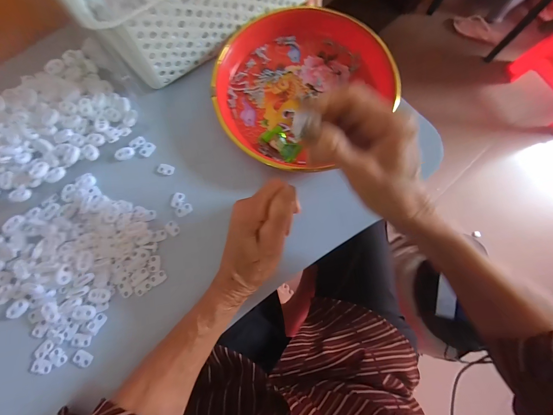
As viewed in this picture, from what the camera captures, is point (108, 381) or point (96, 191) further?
point (96, 191)

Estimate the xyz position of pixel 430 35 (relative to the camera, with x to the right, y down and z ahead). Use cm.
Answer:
(84.0, -93.6, 145.0)

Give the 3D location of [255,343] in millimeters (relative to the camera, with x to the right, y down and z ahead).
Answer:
(-35, 234, 459)

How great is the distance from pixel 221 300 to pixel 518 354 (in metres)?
0.272

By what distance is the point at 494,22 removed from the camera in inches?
53.62

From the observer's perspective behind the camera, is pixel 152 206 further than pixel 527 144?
No

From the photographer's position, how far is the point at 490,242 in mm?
1668

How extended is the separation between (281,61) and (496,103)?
5.068 feet

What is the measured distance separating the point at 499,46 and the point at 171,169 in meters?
1.657

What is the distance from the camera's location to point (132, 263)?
29.6 cm

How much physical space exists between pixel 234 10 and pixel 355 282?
16.88 inches

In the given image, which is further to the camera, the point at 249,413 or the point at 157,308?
the point at 249,413

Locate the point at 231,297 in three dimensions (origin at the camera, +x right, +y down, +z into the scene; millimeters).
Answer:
(-42, 84, 249)

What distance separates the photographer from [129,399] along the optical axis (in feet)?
0.741

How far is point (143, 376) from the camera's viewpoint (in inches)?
9.30

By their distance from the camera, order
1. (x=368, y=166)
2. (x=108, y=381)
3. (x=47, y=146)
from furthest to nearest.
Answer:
(x=47, y=146), (x=108, y=381), (x=368, y=166)

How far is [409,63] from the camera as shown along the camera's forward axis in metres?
1.620

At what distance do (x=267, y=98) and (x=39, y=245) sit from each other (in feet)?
1.022

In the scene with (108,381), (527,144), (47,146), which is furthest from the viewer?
(527,144)

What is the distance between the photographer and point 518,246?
1.532 metres

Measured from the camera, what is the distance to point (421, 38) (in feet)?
4.906

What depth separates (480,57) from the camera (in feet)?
4.408

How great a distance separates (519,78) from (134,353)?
5.815 ft
